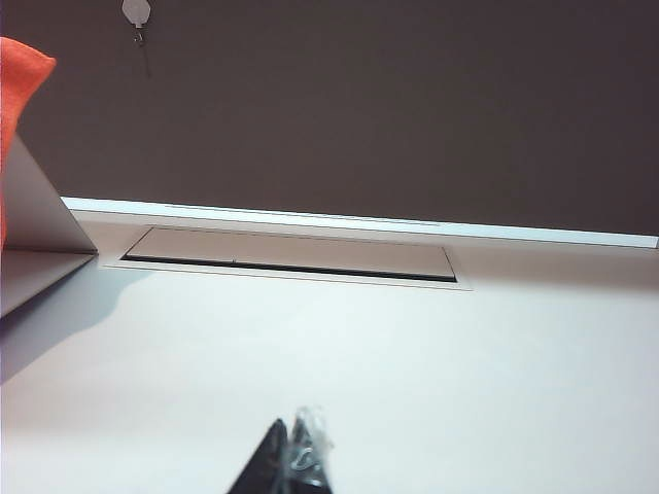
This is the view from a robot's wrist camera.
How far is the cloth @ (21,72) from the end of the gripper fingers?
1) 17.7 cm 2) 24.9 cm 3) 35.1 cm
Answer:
3)
